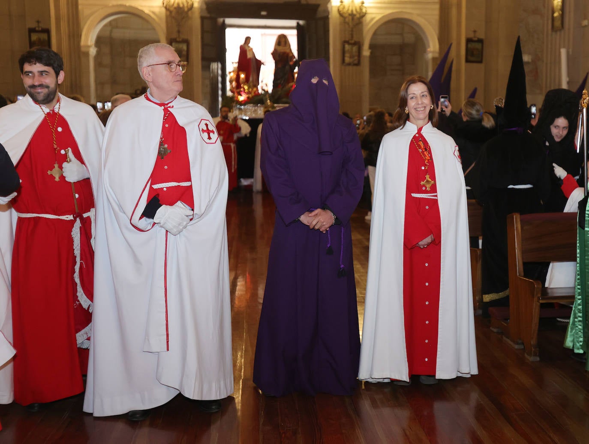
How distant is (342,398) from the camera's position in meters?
3.82

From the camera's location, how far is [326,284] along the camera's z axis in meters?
3.81

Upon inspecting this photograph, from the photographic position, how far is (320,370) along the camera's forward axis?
385cm

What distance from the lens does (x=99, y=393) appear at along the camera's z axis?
3521 mm

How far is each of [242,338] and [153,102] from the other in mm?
2135

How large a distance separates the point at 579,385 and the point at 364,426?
1.54 meters

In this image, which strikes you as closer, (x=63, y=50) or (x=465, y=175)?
(x=465, y=175)

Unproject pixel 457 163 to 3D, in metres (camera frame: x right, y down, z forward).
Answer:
(1.04, -0.38, 4.00)

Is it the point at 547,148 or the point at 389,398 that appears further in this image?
the point at 547,148

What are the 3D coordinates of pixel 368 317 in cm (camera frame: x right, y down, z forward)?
(47, 60, 394)

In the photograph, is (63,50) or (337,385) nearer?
(337,385)

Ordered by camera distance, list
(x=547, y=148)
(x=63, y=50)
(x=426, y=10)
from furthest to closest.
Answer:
(x=426, y=10) > (x=63, y=50) > (x=547, y=148)

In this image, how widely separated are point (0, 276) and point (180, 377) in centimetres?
110

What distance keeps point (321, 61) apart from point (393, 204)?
3.25 ft

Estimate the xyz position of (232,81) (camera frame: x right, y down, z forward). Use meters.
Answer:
(-1.92, -4.35, 19.33)

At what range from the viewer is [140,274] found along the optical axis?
3.52 m

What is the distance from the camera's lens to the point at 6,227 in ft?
12.5

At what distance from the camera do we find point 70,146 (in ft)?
12.5

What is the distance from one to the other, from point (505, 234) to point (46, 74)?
378 centimetres

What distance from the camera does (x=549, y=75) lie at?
39.7 ft

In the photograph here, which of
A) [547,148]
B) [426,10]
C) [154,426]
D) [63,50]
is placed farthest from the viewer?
[426,10]

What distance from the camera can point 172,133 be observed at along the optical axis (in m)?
3.57

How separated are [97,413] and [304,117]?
6.89ft
